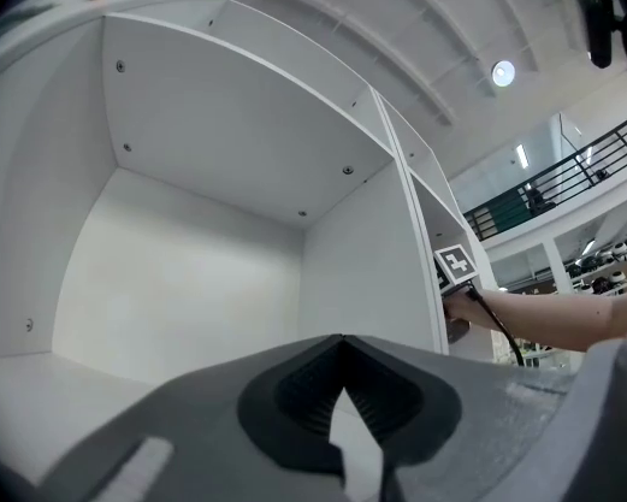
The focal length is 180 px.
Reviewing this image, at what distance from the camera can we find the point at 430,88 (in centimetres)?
222.3

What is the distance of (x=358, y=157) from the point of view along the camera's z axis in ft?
0.687

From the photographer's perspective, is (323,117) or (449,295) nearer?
(323,117)

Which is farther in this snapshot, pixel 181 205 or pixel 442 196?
pixel 442 196

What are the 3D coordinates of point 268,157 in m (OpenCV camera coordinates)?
(-0.060, -0.121, 0.220)

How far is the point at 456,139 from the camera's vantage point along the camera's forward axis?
2672 millimetres

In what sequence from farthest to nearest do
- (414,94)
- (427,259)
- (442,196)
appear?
(414,94) → (442,196) → (427,259)

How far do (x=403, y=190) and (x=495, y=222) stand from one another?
4.321 meters

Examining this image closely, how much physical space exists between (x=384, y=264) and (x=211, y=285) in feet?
0.819

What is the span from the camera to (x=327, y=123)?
0.569ft

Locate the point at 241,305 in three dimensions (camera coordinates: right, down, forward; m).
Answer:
(-0.115, 0.086, 0.279)

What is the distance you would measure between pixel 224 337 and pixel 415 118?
432.6cm

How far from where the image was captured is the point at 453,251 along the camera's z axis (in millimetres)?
244

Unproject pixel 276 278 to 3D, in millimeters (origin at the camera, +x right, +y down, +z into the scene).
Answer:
(-67, 49, 323)

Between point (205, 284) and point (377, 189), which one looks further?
point (205, 284)

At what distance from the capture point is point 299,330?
0.995 ft

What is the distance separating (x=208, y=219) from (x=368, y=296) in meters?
0.279

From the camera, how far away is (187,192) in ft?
0.919

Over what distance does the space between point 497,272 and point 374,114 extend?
466.9cm

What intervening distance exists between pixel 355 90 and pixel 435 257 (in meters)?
0.426

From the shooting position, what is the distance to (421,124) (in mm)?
2810

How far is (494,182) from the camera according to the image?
8.501 ft

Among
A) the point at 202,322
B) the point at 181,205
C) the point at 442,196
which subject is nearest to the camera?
the point at 202,322
